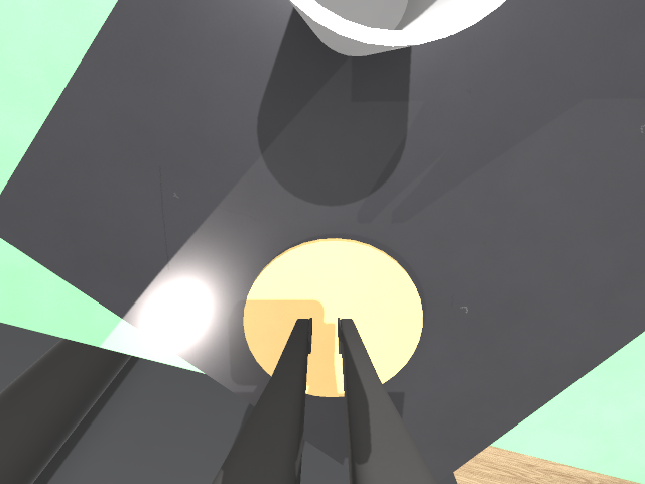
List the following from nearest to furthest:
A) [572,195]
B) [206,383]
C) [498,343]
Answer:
1. [572,195]
2. [498,343]
3. [206,383]

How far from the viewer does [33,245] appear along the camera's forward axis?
0.188 meters

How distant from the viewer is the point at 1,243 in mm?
188

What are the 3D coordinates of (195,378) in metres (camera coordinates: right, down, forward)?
(-0.212, 0.228, 0.608)

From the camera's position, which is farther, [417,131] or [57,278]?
[57,278]

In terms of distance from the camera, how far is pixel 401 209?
0.183 meters

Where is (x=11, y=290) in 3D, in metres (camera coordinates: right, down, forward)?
(-0.168, 0.026, 0.196)

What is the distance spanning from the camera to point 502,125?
16.9 cm

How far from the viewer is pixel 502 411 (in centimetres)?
22.6

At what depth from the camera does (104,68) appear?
16.0 centimetres

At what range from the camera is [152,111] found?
16.7 centimetres

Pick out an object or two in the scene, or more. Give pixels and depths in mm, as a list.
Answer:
- coaster [328,295]: 194 mm

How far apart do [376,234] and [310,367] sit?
86mm

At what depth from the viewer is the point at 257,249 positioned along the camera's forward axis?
7.45 inches

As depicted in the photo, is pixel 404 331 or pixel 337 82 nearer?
pixel 337 82

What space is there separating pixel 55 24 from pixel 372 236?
0.168 metres

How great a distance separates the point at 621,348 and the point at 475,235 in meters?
0.117

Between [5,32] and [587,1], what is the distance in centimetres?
24.7
